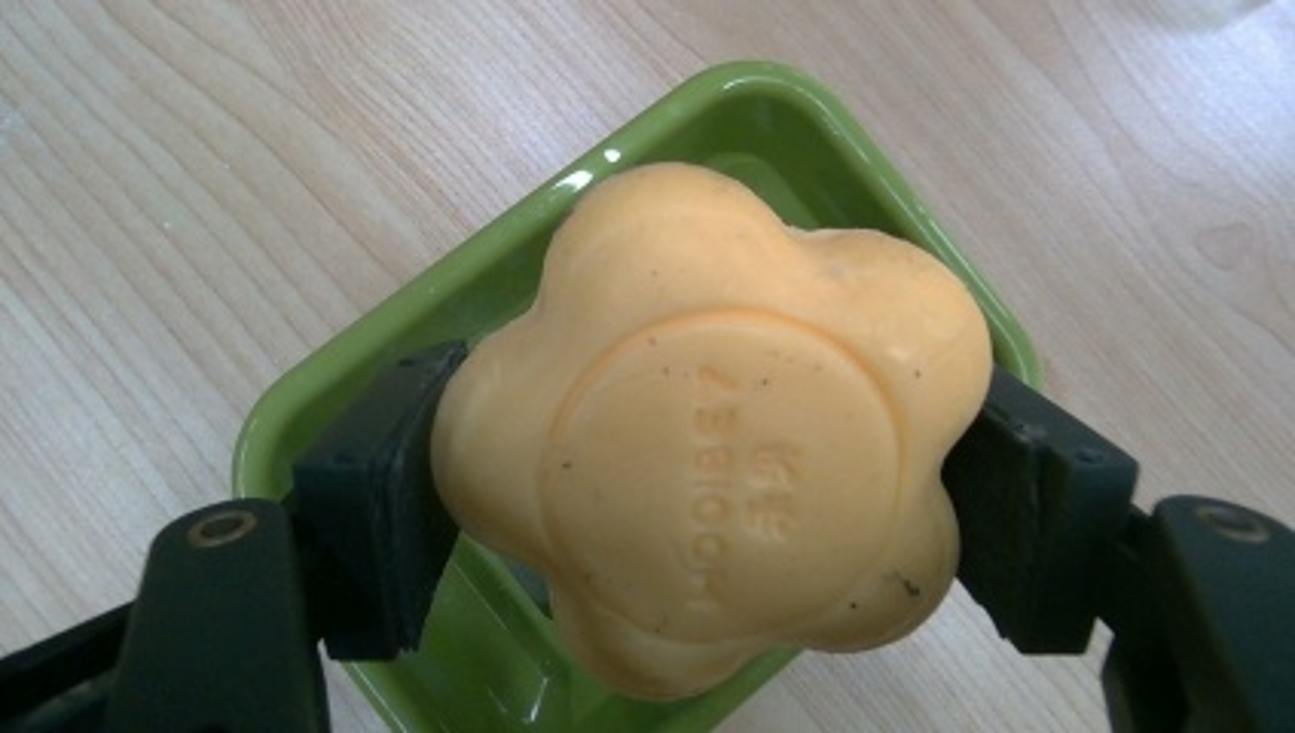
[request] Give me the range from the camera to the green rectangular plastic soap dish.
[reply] roughly 13.1 centimeters
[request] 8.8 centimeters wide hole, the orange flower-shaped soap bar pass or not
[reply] yes
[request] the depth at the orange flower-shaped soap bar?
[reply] roughly 6.0 centimeters
